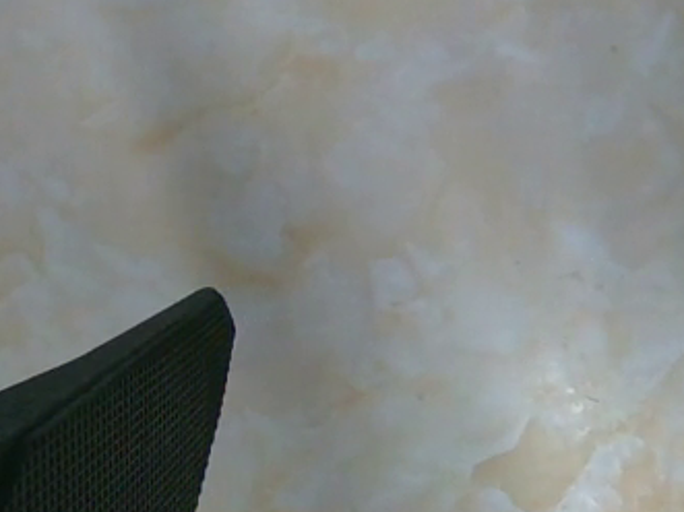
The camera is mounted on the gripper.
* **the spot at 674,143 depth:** 286 mm
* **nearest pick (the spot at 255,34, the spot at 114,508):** The spot at 114,508
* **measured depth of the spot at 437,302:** 303 mm
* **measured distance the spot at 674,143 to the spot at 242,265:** 152 mm
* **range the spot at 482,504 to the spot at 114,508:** 216 mm
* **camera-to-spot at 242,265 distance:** 312 mm
